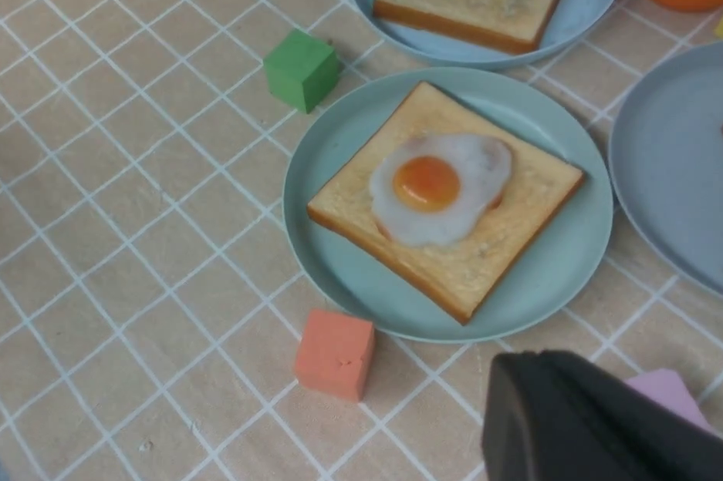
need distance the plate at [550, 273] to the toast at [454, 273]
A rough figure will do. Say it as you would aloud.
Answer:
five centimetres
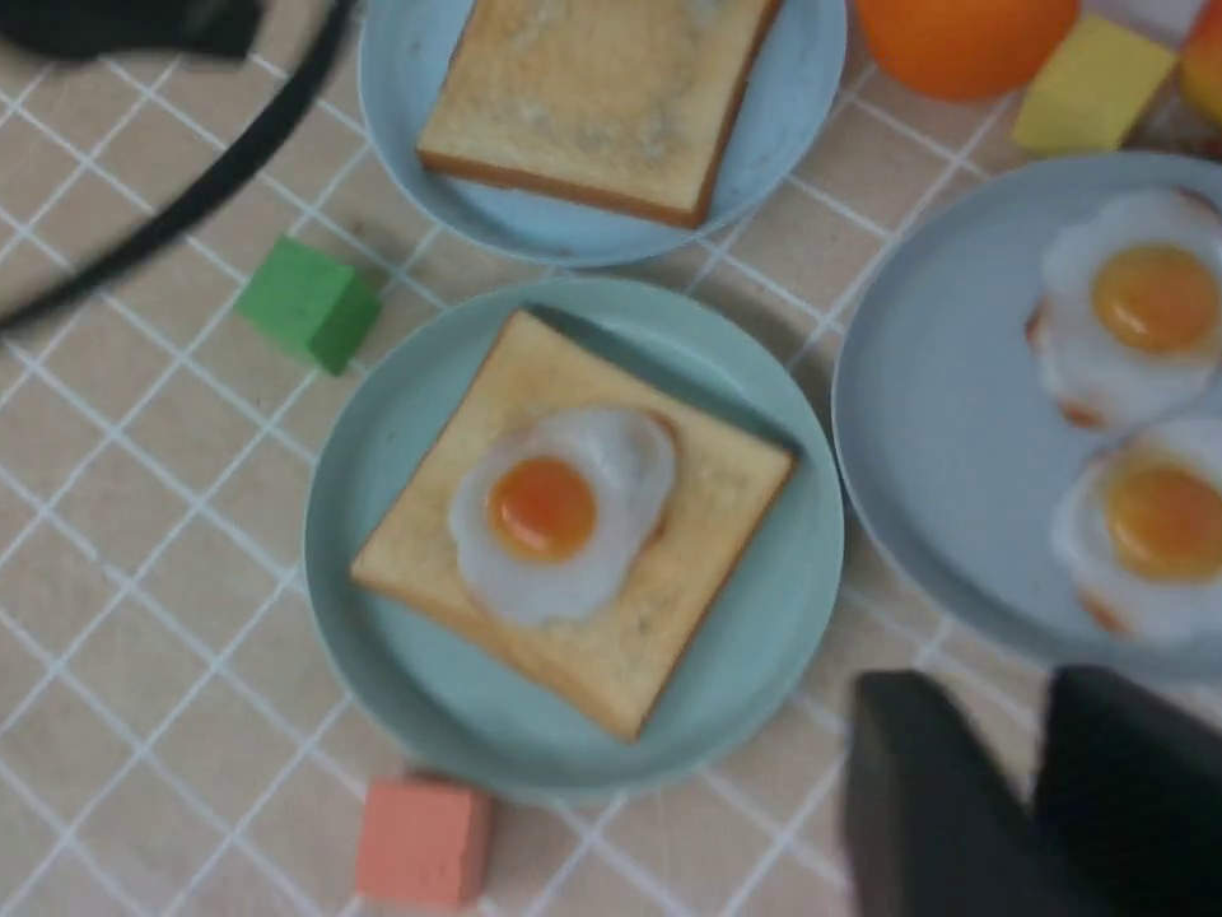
need distance the toast at [602, 660] to the plate at [483, 727]
A rough figure will do. Say it as you would aloud.
Answer:
five centimetres
